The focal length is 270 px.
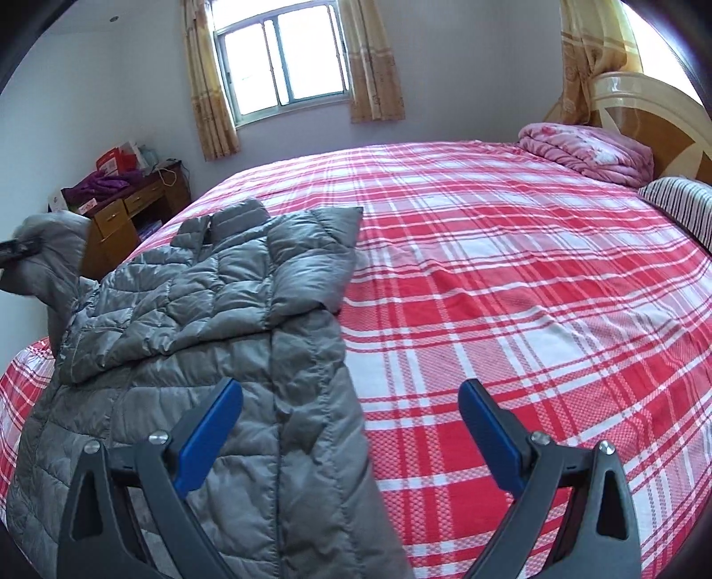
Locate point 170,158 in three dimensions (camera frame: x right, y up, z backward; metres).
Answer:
(-1.592, 1.308, -1.817)

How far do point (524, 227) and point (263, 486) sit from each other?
42.7 cm

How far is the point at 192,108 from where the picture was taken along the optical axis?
150.5 cm

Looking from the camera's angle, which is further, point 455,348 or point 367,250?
point 367,250

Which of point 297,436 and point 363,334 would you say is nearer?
point 297,436

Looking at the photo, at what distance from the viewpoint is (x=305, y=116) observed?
1719 millimetres

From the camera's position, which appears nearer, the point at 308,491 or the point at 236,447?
the point at 308,491

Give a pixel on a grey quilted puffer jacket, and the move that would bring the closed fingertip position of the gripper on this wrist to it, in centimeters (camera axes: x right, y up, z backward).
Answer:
(214, 303), offset (-13.5, 3.7, -12.4)

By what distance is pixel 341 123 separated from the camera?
175.2 cm

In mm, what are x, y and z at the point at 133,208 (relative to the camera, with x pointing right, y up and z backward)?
(-1470, 657, -1363)

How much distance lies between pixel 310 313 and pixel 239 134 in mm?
2239

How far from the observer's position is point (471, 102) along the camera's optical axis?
4.988ft

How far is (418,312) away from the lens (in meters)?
0.24

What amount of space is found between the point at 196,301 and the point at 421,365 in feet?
0.76

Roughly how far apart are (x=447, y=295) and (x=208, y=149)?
2.28 metres

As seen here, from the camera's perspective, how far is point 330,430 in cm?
14.7

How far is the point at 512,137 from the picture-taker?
5.369ft

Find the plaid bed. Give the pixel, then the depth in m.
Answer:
(512, 276), 0.252 m

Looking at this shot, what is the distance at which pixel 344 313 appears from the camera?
25.3 centimetres
